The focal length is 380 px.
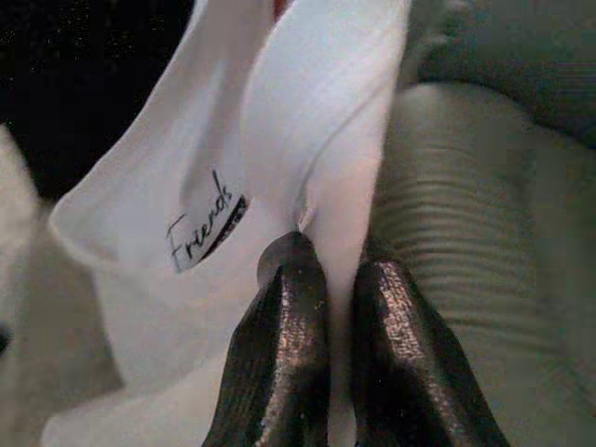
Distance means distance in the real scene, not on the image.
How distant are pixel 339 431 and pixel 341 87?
0.220ft

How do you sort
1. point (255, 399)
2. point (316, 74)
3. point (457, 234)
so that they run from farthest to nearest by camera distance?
point (457, 234) > point (316, 74) > point (255, 399)

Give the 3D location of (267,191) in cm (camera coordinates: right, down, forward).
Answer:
(-0.8, -0.7, 9.9)

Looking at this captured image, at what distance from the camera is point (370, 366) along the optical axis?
65 mm

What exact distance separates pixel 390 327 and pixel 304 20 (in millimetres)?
61

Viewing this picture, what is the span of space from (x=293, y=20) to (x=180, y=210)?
0.143m

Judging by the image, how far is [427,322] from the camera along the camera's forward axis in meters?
0.062

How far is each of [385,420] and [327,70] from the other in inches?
2.54

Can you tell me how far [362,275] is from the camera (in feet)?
0.227

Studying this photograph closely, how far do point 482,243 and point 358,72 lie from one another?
1.292 ft

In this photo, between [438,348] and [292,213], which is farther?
[292,213]

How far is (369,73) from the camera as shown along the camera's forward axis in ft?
0.231

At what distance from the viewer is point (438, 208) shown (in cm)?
44.1

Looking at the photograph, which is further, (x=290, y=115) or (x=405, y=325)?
(x=290, y=115)

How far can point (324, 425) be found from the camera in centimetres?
6.2

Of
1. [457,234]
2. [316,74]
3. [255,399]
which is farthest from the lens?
[457,234]

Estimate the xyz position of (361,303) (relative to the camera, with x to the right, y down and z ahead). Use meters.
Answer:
(0.012, 0.015, 0.068)

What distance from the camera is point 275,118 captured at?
0.085 meters

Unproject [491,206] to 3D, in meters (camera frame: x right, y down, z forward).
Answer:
(0.228, -0.014, 0.439)

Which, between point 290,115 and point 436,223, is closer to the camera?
point 290,115

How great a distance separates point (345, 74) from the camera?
2.83 inches

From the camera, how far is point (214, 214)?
17.3 cm

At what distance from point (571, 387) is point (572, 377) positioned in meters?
0.011
